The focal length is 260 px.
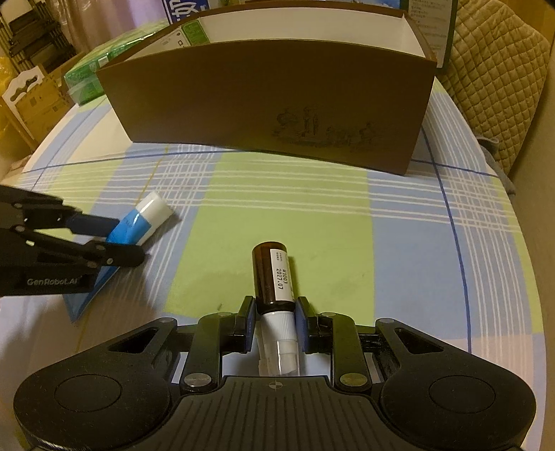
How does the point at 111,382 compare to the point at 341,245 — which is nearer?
the point at 111,382

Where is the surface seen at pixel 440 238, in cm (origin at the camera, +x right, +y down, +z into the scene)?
(13.4, 0.9, 18.9)

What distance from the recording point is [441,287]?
165mm

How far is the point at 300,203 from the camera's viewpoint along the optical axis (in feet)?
0.736

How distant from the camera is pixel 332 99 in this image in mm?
191

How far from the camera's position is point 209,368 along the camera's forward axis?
60 millimetres

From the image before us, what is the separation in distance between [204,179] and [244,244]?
0.091 m

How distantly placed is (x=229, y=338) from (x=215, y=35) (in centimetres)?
49.1

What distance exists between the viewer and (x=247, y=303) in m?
0.123

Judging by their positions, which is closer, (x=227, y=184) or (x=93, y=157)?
(x=227, y=184)

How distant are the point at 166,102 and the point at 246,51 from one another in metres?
0.113

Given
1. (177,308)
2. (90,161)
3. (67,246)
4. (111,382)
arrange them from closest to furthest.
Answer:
(111,382)
(67,246)
(177,308)
(90,161)

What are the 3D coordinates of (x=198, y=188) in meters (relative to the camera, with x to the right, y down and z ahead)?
(-0.077, -0.037, 0.249)

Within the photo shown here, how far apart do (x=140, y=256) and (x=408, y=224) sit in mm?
220

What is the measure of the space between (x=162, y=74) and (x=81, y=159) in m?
0.225

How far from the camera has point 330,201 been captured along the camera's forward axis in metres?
0.222

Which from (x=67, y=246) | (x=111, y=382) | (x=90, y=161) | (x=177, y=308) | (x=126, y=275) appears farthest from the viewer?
(x=90, y=161)

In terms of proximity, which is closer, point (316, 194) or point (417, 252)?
point (417, 252)

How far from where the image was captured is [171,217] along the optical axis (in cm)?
23.2

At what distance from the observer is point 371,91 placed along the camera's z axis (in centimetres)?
17.4

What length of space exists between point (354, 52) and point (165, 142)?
0.242 meters

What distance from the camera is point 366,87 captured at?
17.3cm

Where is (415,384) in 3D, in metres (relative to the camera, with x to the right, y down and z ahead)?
(0.034, 0.038, 0.050)
